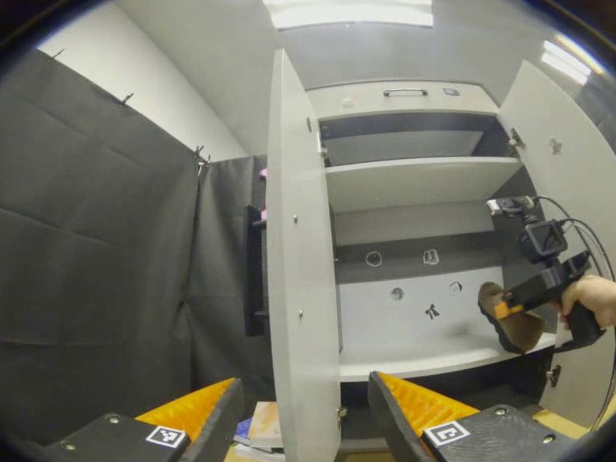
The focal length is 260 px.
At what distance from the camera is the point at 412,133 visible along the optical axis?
632 mm

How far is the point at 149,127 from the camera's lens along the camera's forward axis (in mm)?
1071

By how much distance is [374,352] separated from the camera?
57.2cm

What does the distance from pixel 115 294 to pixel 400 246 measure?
1.020 m

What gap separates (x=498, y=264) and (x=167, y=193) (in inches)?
56.33

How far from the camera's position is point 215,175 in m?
1.374

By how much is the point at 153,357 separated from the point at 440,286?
110.0cm

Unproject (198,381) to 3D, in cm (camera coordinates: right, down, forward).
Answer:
(-51.1, 78.3, 89.2)

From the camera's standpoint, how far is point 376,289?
0.665 meters

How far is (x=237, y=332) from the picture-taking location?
98.5 centimetres

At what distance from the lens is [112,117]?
808 mm

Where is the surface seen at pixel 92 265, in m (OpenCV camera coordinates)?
(-0.780, 0.119, 0.657)

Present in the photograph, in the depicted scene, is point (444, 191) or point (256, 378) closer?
point (444, 191)

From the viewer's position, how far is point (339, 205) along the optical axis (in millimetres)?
725

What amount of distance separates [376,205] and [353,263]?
20.6 centimetres

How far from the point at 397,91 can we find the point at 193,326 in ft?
4.217

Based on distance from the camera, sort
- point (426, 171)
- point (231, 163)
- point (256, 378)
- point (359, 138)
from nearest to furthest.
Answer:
point (426, 171)
point (359, 138)
point (256, 378)
point (231, 163)

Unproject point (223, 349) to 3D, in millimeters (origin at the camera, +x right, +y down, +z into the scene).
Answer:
(-377, 592, 953)

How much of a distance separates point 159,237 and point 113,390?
2.620 ft

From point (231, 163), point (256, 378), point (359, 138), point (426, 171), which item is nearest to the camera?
point (426, 171)

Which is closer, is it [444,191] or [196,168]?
[444,191]

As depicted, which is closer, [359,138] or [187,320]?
[359,138]

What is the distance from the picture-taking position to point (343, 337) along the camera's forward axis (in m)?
0.643
